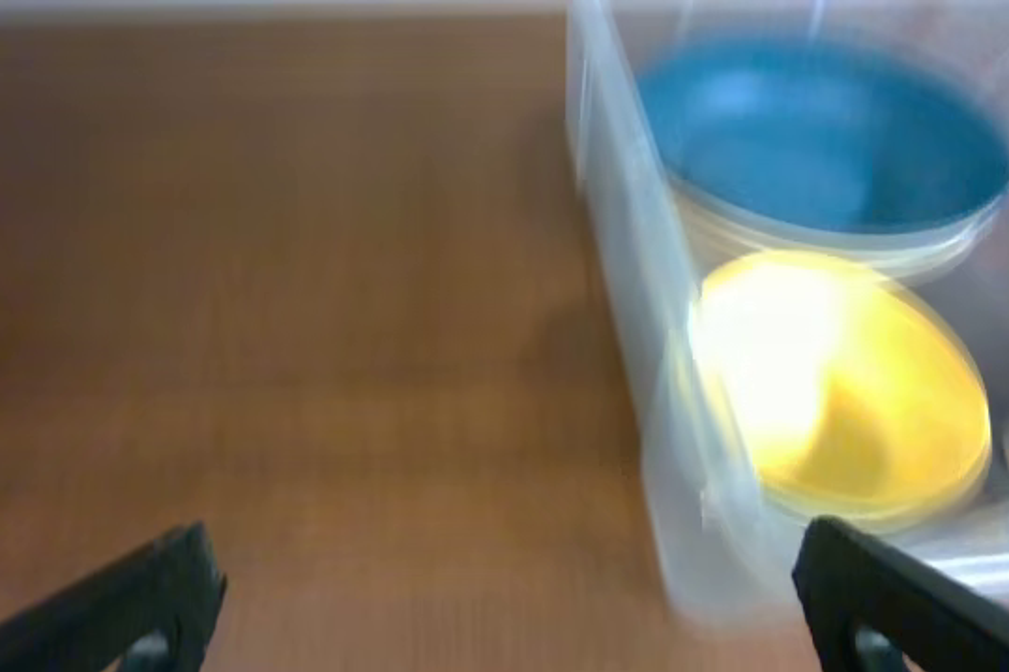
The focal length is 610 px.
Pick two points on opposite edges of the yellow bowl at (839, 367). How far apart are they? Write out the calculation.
Physical size ≈ 13.2 cm
Edges: (768, 251), (922, 519)
Size in pixels = √((922 − 768)² + (519 − 251)²) = 309 px
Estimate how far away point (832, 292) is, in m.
0.281
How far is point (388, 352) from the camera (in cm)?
33.0
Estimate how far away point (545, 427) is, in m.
0.307
